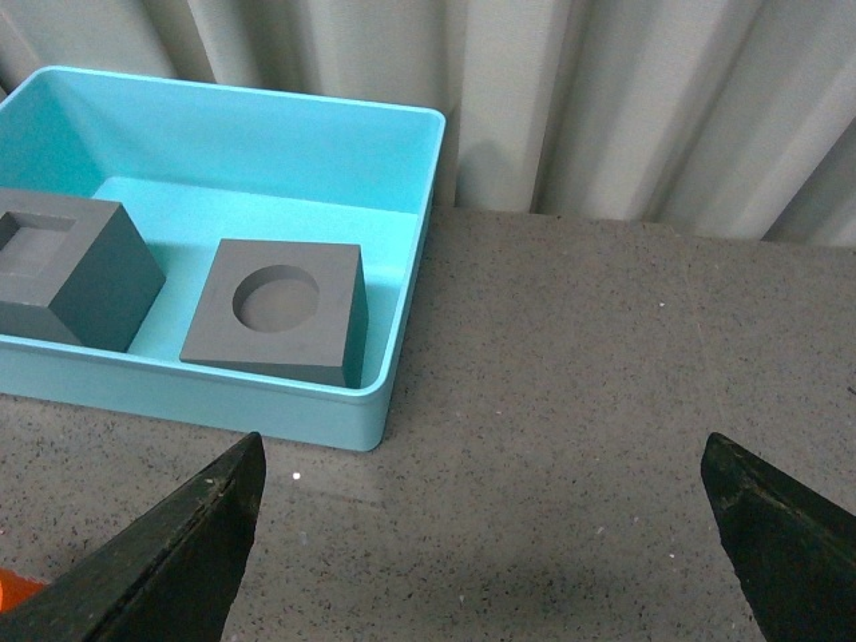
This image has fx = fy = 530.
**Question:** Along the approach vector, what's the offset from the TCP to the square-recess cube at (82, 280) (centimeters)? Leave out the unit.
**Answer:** 22.0

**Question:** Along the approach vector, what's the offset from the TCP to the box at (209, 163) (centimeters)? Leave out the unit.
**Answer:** 38.8

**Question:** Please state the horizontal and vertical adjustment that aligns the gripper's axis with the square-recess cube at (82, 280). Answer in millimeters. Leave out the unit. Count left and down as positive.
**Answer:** (223, 68)

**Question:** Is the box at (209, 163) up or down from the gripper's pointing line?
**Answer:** down

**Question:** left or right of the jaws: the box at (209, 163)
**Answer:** left

